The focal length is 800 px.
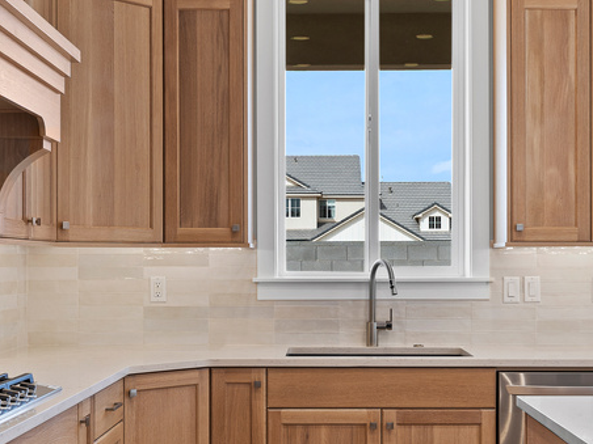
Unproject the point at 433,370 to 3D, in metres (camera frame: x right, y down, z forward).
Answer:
(0.52, 0.56, 3.00)

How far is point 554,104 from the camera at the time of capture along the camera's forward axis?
323 centimetres

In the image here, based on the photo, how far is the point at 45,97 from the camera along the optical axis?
7.77 feet

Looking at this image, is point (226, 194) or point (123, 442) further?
point (226, 194)

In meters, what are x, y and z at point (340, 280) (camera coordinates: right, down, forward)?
(0.20, 0.26, 3.54)

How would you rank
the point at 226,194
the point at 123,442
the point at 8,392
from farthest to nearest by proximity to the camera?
1. the point at 226,194
2. the point at 123,442
3. the point at 8,392

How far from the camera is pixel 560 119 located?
10.6 ft

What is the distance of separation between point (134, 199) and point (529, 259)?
1711 millimetres

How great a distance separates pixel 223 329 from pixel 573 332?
1.54 metres

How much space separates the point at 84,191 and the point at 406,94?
4.95ft

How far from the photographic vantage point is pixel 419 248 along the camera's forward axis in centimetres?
364

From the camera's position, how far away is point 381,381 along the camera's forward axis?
3.01 m

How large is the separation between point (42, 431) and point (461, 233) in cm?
220

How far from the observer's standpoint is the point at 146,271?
3543 mm

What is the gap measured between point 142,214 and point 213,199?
0.29m

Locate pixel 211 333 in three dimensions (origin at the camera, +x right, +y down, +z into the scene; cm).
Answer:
(-37, 49, 353)

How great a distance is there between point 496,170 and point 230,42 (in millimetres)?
1249

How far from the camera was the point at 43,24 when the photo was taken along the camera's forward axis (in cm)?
224

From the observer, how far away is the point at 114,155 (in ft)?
10.3

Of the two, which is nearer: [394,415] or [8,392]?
[8,392]

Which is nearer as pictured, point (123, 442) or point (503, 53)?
point (123, 442)

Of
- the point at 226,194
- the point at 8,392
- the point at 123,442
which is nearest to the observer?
the point at 8,392

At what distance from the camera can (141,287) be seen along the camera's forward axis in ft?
11.6
